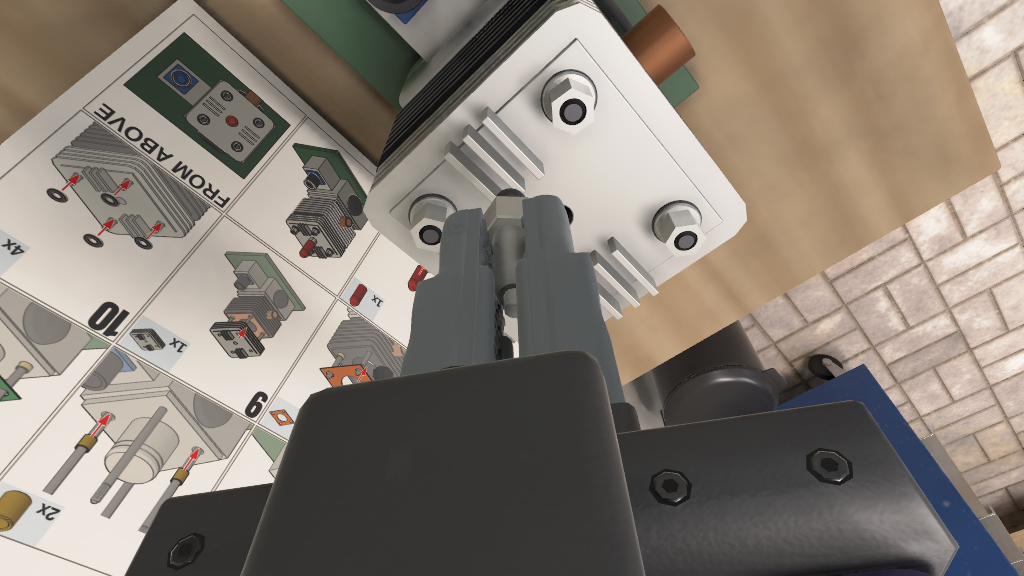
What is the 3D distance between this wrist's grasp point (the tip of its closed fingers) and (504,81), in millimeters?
66

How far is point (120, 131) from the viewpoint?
294 millimetres

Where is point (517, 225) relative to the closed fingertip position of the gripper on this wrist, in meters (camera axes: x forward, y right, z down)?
(-0.001, 0.002, -0.005)

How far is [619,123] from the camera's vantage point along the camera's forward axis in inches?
7.78

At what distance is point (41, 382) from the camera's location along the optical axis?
0.843 feet

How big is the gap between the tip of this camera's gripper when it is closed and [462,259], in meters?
0.03

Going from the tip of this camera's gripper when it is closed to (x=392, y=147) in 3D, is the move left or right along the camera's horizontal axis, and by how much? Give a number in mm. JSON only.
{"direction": "left", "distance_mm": 50}

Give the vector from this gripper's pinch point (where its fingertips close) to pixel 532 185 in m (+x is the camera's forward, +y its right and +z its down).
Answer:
(0.053, 0.008, -0.026)

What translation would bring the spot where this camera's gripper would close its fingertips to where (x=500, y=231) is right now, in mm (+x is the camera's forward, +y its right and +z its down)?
(-2, -3, -4)

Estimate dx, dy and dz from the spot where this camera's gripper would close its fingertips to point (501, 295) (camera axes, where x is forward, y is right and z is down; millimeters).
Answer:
(-18, -3, 14)

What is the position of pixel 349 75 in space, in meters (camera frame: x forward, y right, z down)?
(0.362, -0.103, -0.135)

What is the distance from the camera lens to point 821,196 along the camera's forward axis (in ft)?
1.39

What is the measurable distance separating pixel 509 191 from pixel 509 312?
0.05 m

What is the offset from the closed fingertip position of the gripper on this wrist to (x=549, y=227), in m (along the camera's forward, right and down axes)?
(-0.024, 0.009, -0.002)

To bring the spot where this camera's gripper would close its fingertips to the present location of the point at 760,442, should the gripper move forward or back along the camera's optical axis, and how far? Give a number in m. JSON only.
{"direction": "back", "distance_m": 0.090}

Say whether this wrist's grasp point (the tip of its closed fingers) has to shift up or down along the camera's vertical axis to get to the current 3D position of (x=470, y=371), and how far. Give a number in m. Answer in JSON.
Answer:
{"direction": "down", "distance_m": 0.020}

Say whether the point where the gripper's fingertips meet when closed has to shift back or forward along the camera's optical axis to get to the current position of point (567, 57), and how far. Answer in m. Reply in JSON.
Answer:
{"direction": "forward", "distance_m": 0.026}

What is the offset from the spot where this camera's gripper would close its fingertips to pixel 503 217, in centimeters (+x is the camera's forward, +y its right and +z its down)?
(-0.2, -0.2, -0.8)
